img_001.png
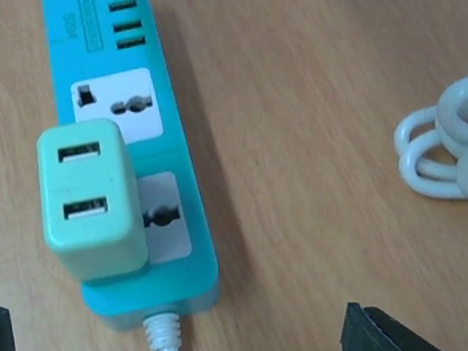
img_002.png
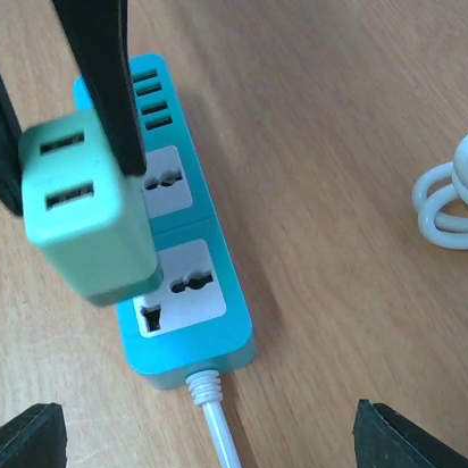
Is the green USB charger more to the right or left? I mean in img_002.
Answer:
Left.
